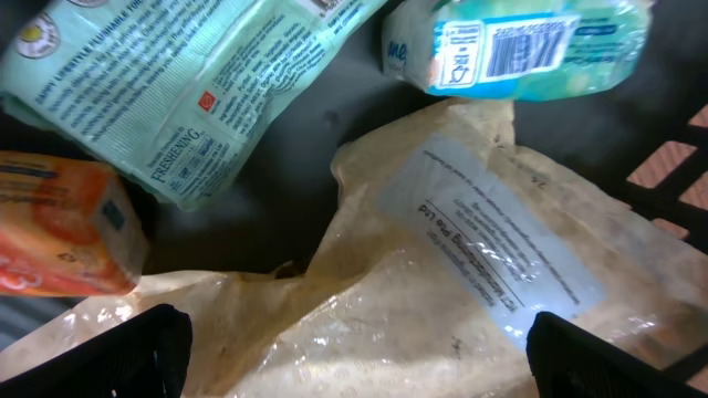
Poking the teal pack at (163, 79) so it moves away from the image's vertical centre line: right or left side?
Right.
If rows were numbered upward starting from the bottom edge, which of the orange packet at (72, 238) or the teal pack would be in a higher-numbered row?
The teal pack.
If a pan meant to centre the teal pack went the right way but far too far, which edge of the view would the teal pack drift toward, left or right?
Right.
